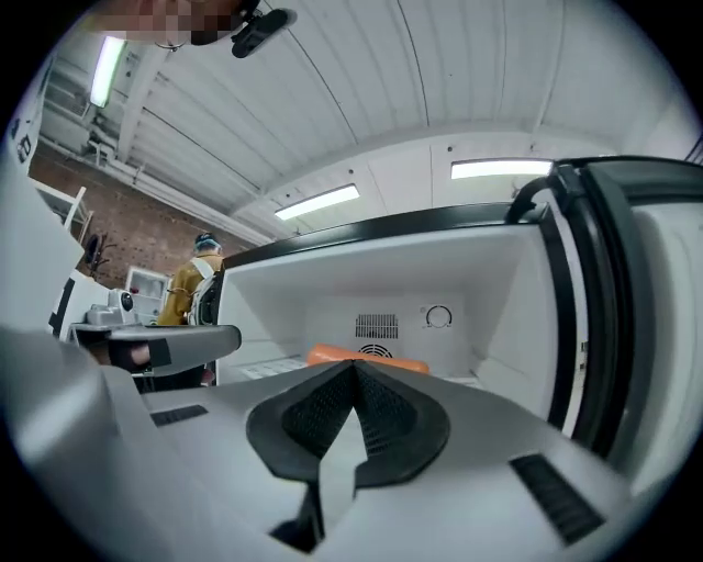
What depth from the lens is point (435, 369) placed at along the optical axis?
255 mm

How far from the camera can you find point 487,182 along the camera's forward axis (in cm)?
167.6

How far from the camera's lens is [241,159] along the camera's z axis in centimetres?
146.2

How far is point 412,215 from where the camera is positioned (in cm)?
12.6

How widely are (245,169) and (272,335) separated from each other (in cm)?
232.7

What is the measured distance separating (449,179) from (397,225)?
238.1 centimetres

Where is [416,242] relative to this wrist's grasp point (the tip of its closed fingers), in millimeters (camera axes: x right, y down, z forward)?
(55, -82, 14)

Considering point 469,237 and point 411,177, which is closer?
point 469,237

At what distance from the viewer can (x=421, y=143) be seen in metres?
1.172

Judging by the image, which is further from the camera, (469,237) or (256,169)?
(256,169)

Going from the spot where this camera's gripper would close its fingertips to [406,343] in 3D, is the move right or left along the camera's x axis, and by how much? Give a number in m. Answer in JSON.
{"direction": "right", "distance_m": 0.104}

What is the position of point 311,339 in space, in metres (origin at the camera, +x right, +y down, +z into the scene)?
(-0.097, 0.135, 0.357)

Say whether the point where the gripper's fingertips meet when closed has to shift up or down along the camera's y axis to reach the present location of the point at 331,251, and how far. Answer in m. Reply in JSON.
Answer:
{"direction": "up", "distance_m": 0.079}

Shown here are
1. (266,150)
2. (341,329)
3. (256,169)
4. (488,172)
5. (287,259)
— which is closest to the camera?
(287,259)

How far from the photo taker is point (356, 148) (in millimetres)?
1393

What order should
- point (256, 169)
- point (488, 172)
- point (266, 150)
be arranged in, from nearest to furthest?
point (488, 172)
point (266, 150)
point (256, 169)

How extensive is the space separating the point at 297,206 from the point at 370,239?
6.889ft

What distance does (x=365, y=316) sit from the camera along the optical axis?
0.326m

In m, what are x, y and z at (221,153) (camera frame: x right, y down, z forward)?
(-1.517, -1.456, 1.301)

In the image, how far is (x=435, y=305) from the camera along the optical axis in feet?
0.910

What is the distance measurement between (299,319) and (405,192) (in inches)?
92.50

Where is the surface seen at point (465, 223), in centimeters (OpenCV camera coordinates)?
(8.5, -4.4, 11.0)

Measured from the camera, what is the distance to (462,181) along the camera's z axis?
1761 millimetres

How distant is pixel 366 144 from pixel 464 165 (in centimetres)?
94.9

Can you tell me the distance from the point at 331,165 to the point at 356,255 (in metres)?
1.778

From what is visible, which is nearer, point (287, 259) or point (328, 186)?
point (287, 259)

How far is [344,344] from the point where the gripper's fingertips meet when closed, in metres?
0.239
